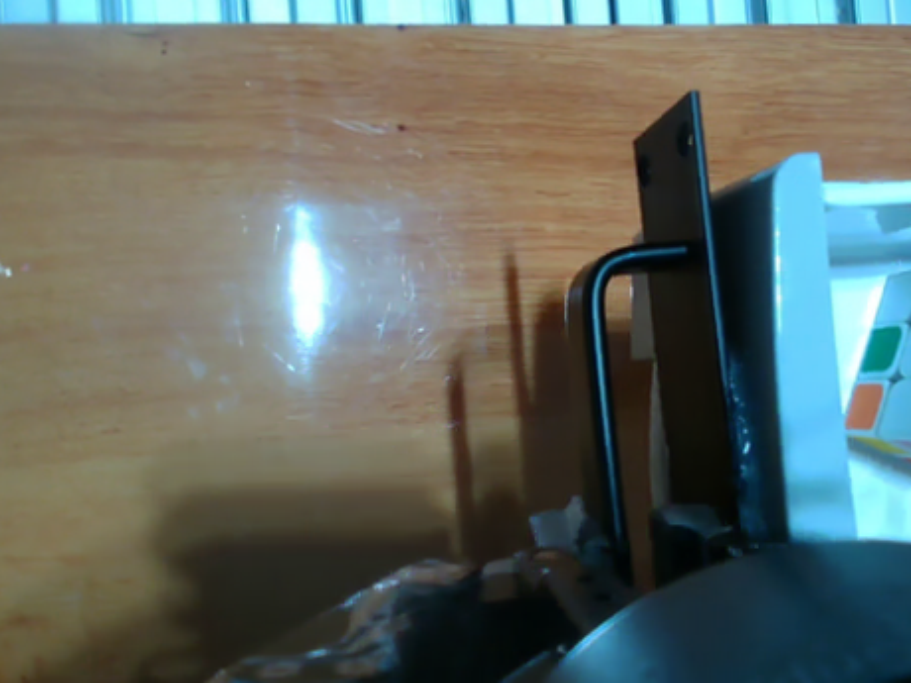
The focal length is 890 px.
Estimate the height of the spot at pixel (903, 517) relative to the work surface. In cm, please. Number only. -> 10.8
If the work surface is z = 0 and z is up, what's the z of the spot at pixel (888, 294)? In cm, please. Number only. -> 11.0
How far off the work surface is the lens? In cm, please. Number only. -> 35.8
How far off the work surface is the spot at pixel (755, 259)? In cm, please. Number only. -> 18.3
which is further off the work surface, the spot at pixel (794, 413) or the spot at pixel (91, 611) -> spot at pixel (794, 413)
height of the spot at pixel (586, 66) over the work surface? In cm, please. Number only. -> 0.0
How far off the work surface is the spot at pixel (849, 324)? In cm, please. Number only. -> 10.6
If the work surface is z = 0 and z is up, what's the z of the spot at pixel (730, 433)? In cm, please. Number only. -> 19.6
